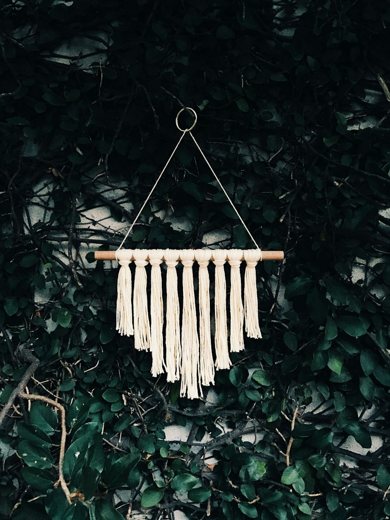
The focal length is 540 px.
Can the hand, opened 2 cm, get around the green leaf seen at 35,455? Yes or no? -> No.
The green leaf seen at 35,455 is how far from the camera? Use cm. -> 85.1 cm.
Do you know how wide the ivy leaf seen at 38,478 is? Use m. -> 0.031 m.
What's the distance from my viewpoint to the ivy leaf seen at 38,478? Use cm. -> 83.7 cm.
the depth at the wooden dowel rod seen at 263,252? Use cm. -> 87.9 cm.
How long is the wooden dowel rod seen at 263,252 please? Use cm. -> 30.7 cm.
